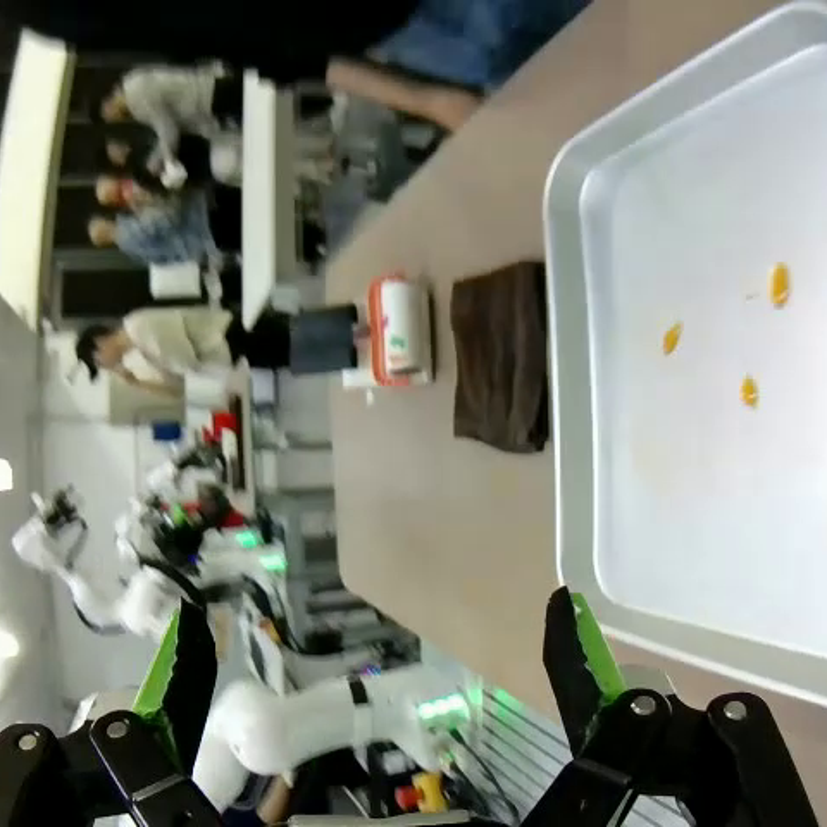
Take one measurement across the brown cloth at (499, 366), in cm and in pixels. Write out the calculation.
Physical span ≈ 16.9 cm
Edge pixels: (497, 270), (501, 449)
Span in the image = √((501 - 497)² + (449 - 270)²) = 179 px
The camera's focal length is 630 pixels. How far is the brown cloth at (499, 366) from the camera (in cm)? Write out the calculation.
Depth = focal length × physical span / span in the image = 630 × 16.9 / 179 = 59.5 cm
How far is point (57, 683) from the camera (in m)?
5.066
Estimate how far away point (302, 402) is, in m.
3.370
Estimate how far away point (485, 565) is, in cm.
63.4
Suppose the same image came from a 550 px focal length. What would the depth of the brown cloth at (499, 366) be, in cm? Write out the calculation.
Depth = focal length × physical span / span in the image = 550 × 16.9 / 179 = 51.9 cm
